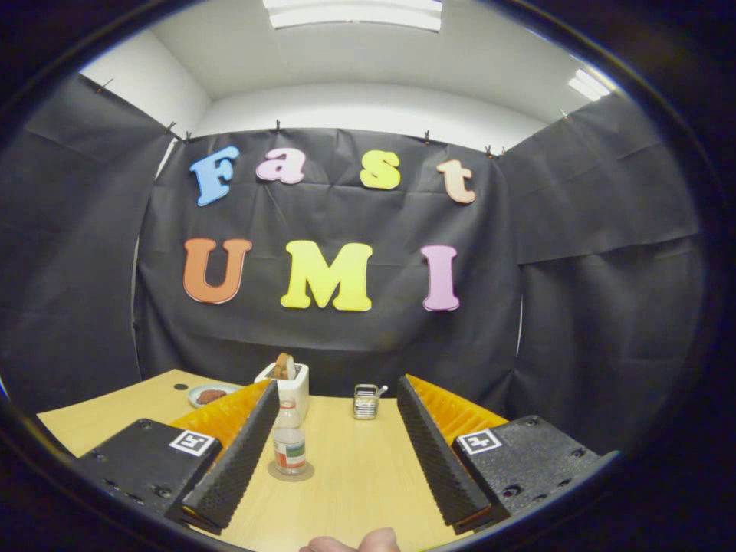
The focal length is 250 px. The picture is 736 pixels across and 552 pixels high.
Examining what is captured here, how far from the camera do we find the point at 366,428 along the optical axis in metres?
0.576

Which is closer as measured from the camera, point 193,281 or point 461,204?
point 193,281

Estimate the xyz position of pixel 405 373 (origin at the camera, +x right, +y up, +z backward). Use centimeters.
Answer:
(15.8, -43.4, -90.9)

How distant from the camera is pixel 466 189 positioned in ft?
3.700

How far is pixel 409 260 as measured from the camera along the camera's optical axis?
101.5cm

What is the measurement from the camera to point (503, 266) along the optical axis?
3.407ft

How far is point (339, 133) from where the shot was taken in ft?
3.759

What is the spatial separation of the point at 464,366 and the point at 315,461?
0.740 m

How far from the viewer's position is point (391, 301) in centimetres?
96.3

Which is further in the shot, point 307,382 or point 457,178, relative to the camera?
point 457,178

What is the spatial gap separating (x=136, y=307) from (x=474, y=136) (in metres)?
2.252

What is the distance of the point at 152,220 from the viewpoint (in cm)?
89.8

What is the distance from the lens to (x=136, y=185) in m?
0.804

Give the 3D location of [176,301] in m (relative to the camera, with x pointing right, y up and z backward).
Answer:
(-0.834, -0.123, -0.867)

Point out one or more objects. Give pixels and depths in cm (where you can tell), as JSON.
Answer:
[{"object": "white holder", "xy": [293, 389], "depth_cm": 55.4}, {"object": "small clear bottle", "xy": [289, 446]}, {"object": "wooden table", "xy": [359, 484]}, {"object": "small metallic cup", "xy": [366, 401], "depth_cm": 66.0}, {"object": "small plate", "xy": [210, 395], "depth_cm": 61.0}]

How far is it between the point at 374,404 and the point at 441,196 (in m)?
1.018

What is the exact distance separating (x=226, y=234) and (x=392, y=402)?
102.9 cm
